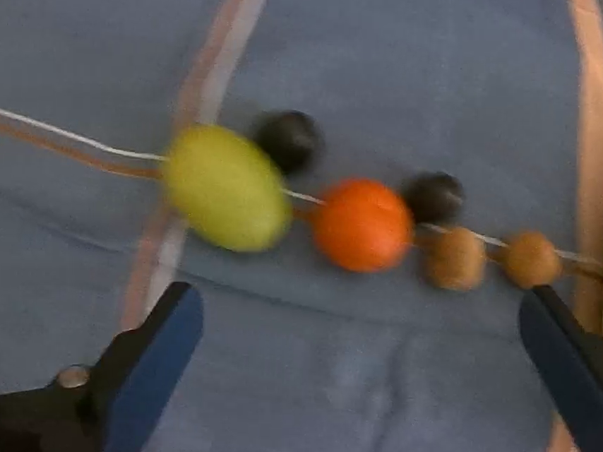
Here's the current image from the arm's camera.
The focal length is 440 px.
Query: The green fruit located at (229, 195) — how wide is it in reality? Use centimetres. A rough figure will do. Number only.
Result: 5
